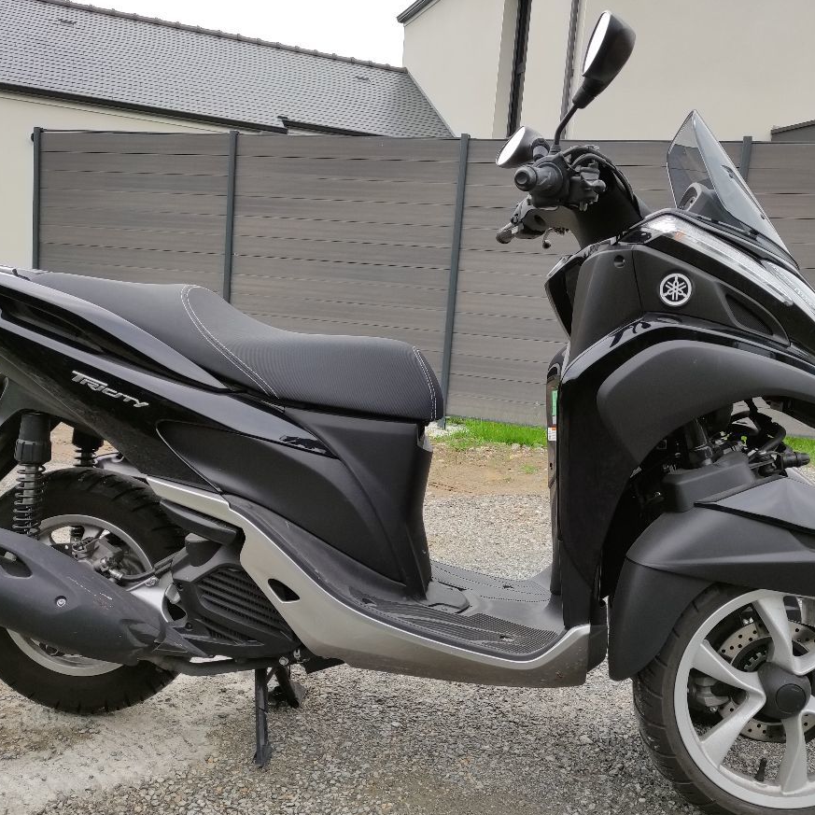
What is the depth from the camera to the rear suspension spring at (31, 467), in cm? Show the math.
Edge pixels: (39, 414), (21, 533)
Actual size parallel to the image plane ~ 22.6 cm
Size in pixels = sqrt((39 - 21)**2 + (533 - 414)**2) = 120 px
Focal length ~ 860 px
Depth = focal length * actual size / size in pixels = 860 * 22.6 / 120 = 162.0 cm
